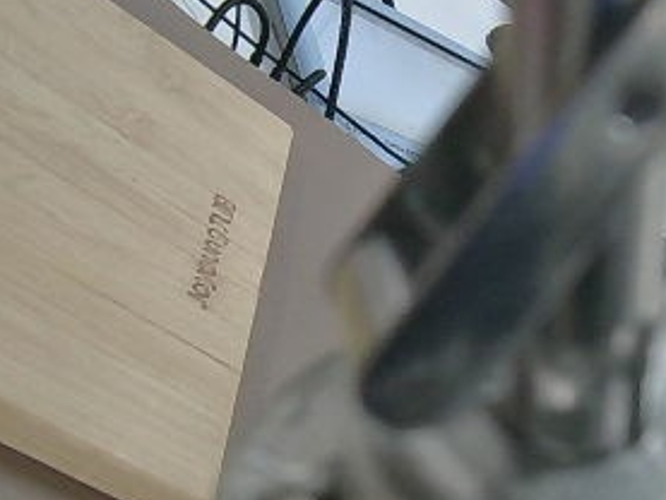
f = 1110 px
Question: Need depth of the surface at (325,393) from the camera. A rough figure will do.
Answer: ~15 centimeters.

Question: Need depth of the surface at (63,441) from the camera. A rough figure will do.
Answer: ~34 centimeters.

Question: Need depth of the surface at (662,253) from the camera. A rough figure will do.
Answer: ~12 centimeters.

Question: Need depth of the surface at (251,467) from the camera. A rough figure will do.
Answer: ~15 centimeters.

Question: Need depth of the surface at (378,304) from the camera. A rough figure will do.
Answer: ~12 centimeters.

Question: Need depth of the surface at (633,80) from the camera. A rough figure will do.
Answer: ~11 centimeters.

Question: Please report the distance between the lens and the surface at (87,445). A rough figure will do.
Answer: ~34 centimeters.

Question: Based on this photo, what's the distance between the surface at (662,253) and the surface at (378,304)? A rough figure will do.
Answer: ~3 centimeters.

